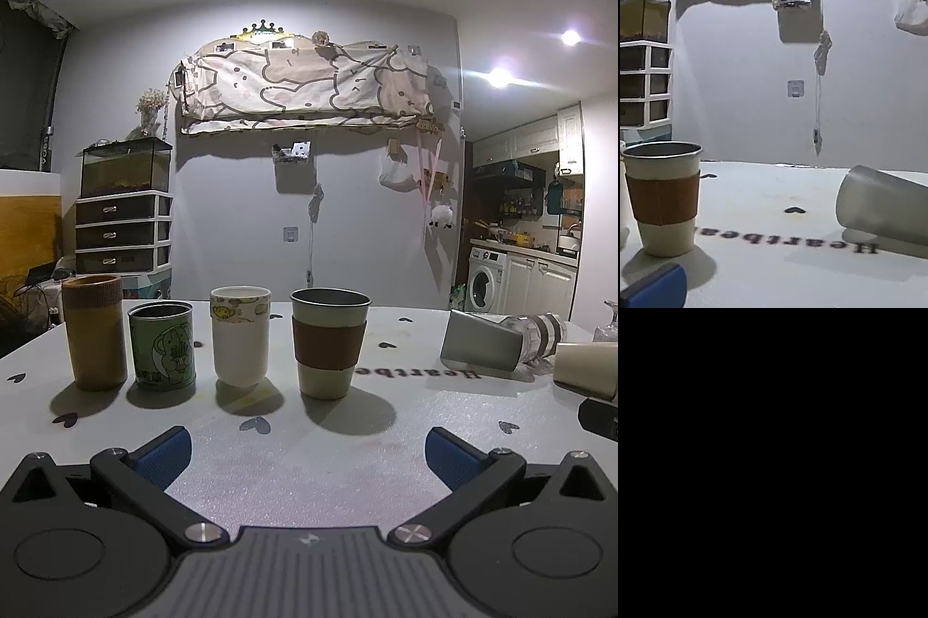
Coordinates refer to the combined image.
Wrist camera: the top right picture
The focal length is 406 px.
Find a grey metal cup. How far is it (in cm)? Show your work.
Location: (891, 204)
Edges: (885, 238), (901, 178)
Size in pixels = √((901 − 885)² + (238 − 178)²) = 62 px
Real size ≈ 6.5 cm
Distance from the camera = focal length × real size / size in pixels = 406 × 6.5 / 62 = 42.6 cm
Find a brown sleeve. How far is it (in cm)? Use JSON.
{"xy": [663, 204], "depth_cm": 33.6}
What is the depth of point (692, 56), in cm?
130.9
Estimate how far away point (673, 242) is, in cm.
35.2
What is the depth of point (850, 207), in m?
0.417
